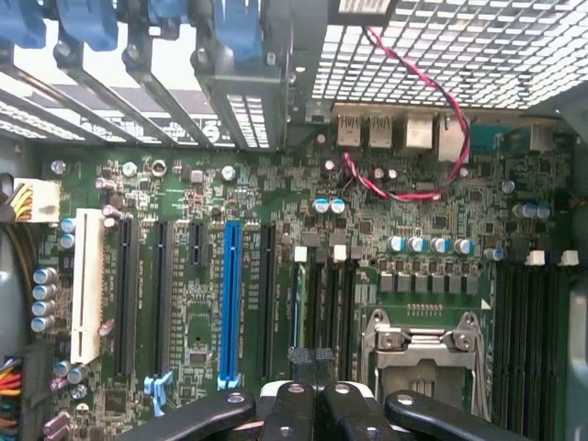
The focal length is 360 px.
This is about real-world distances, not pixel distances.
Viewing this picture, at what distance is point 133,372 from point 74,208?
105 mm

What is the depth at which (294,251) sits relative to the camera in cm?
20.0

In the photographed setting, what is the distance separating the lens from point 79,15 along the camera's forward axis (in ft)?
0.312

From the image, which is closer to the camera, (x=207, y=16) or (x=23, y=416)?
(x=207, y=16)

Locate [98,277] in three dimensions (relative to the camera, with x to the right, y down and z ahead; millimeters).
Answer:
(-113, 31, 209)

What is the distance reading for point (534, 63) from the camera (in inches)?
5.31

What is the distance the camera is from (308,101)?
184 millimetres

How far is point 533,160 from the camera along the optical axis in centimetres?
22.5

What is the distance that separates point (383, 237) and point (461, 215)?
5.1 cm

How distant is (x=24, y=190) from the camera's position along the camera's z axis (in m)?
0.189

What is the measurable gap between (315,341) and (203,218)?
0.327ft

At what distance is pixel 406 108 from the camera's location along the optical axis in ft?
0.616

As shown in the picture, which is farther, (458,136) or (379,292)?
(379,292)

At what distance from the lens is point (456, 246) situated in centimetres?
22.0

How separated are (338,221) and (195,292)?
96 mm

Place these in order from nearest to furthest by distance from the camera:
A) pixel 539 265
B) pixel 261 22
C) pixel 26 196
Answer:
pixel 261 22 → pixel 26 196 → pixel 539 265

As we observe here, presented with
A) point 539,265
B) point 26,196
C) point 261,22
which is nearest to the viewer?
point 261,22

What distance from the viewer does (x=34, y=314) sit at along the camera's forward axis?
0.209 metres

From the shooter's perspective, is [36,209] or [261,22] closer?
[261,22]

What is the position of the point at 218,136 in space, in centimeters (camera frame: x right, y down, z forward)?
(-4.0, -4.7, 19.1)

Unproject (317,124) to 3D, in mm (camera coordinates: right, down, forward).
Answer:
(14, -57, 207)

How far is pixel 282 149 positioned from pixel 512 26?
12.8 centimetres

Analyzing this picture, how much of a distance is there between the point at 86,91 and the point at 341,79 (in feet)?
0.330
